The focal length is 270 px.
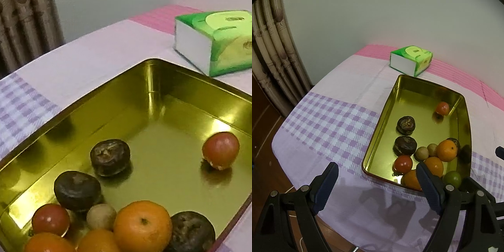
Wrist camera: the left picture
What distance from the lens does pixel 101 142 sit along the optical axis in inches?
9.89

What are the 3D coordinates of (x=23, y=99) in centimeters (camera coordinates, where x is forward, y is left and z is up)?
(37.5, 14.7, 4.5)

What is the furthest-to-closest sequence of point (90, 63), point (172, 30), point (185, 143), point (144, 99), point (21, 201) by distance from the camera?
point (172, 30) → point (90, 63) → point (144, 99) → point (185, 143) → point (21, 201)

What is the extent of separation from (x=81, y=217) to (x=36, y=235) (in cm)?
4.8

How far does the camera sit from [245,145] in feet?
0.824

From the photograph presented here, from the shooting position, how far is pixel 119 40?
471mm

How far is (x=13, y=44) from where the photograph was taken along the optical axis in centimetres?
106.9

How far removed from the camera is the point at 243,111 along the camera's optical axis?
0.819 feet

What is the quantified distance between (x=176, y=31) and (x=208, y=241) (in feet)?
1.036

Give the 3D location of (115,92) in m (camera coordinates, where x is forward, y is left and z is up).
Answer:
(0.292, 0.011, 0.036)

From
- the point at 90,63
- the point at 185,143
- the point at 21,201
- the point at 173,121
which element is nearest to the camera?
the point at 21,201

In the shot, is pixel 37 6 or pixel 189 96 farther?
pixel 37 6

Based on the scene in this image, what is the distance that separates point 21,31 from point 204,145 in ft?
3.579

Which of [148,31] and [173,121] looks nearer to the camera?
[173,121]

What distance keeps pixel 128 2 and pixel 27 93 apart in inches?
19.48

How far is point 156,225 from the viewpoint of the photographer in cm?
15.7

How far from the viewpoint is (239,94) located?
243 millimetres

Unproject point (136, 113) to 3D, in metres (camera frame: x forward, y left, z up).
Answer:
(0.306, -0.012, 0.014)

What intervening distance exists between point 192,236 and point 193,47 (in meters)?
0.273

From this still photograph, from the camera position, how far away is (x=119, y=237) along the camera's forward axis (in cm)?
16.2

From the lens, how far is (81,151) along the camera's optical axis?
27.5 centimetres

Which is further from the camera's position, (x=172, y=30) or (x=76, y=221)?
(x=172, y=30)
